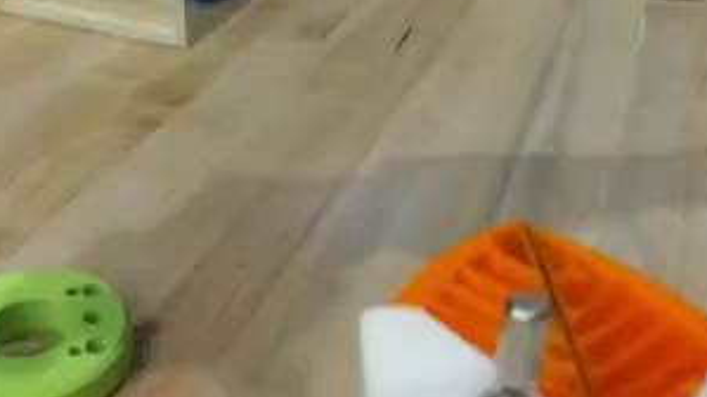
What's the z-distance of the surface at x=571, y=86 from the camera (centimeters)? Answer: About 64 cm from the camera.
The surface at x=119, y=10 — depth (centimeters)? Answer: Roughly 68 cm.
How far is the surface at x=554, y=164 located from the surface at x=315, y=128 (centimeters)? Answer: About 15 cm, straight-line.
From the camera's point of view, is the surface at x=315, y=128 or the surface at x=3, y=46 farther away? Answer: I think the surface at x=3, y=46.
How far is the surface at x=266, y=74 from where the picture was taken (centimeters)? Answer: Roughly 63 cm.
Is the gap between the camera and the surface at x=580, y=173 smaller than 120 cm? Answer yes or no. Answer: yes
